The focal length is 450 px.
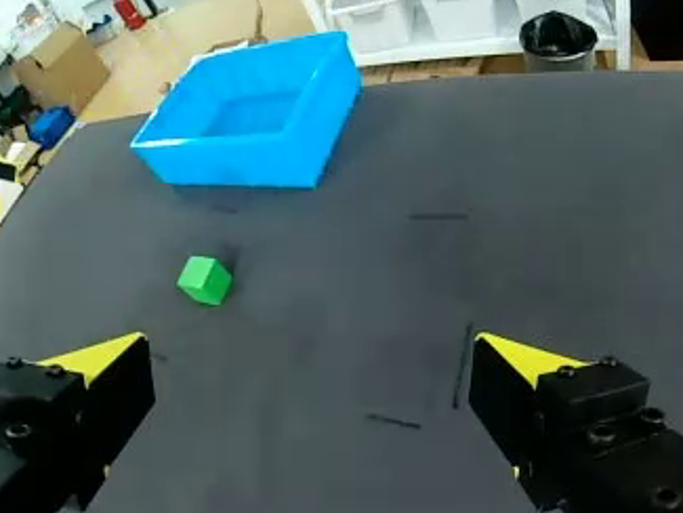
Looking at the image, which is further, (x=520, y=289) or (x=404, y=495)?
(x=520, y=289)

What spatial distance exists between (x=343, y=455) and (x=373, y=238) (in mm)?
170

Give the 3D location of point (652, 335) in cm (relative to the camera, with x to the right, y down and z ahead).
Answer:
(19.3, 5.7, 22.6)

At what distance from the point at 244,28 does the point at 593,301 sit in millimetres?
2815

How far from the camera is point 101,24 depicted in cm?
366.0

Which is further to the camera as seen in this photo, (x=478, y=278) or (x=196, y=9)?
(x=196, y=9)

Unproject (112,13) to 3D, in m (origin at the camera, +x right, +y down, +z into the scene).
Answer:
(-2.431, -2.467, 3.707)

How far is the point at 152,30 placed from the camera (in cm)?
337.5

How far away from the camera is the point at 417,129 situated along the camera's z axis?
40.7cm

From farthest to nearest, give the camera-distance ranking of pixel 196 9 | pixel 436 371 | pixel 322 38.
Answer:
pixel 196 9, pixel 322 38, pixel 436 371

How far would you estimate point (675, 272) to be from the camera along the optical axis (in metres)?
0.238

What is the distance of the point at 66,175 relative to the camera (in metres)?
0.654

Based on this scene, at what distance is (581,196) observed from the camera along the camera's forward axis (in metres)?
0.300

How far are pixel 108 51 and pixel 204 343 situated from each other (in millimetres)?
4459

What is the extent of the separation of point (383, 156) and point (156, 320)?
26.2cm

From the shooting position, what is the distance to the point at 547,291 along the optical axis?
10.82 inches

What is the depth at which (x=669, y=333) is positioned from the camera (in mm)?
221

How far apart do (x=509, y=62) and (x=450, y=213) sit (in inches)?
55.22

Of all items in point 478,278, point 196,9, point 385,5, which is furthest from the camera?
point 196,9

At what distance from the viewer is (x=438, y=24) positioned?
1.373 m

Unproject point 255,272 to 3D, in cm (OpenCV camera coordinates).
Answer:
(-7.4, 1.4, 38.1)

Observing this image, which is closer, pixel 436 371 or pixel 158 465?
pixel 436 371

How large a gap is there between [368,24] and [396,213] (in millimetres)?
1357
